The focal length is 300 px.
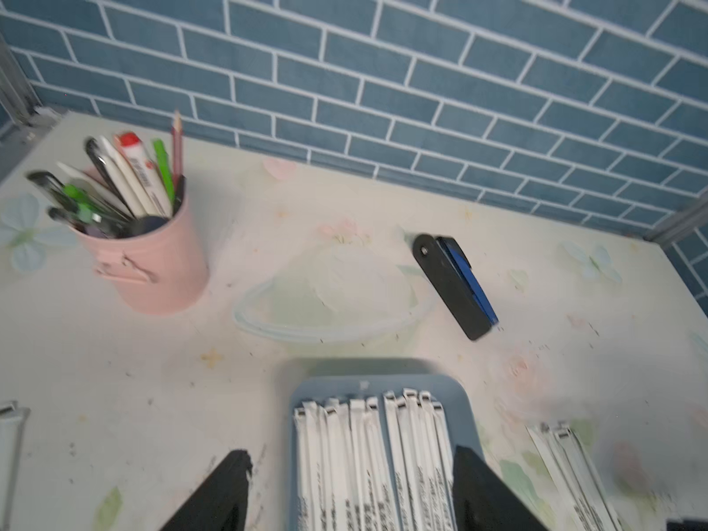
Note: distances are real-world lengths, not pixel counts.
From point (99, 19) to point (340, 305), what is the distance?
0.480 m

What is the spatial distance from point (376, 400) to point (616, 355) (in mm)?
407

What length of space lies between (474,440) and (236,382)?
0.248 m

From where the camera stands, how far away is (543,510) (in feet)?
1.003

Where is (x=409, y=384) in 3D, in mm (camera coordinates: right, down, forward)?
(61, 125, 325)

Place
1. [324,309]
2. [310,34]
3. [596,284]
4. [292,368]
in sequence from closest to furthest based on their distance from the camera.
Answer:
[292,368], [324,309], [310,34], [596,284]

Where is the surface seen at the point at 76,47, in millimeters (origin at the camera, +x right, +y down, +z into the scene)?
(-392, -288, 432)

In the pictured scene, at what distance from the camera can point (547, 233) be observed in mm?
588

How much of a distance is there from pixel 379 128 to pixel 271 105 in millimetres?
177

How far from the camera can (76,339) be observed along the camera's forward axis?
285 millimetres

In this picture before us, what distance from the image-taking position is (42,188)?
0.211m

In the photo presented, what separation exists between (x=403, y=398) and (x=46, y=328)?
1.203 feet

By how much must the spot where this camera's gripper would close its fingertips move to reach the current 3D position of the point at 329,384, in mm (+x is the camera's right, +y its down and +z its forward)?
(-24, 58, 205)

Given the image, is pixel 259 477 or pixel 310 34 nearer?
pixel 259 477

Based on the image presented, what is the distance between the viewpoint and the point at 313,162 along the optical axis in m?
0.555

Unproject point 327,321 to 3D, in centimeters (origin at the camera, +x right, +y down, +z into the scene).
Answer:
(-3.4, 6.6, 36.2)

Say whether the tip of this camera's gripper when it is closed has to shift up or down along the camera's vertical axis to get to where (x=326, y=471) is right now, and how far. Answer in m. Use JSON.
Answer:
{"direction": "down", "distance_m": 0.122}

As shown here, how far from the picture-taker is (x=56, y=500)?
0.719 feet

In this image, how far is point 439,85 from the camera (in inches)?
18.18

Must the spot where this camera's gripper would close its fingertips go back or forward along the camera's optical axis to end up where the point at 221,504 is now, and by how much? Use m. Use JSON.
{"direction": "back", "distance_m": 0.024}

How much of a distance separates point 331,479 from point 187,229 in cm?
25.6

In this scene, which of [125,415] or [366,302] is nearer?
[125,415]

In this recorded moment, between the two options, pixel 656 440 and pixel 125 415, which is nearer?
pixel 125 415

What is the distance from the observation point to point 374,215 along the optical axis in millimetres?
489

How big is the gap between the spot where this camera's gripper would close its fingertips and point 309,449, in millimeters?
210

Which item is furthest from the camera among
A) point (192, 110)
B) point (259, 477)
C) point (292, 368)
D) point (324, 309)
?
point (192, 110)

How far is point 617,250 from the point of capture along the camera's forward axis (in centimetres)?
62.5
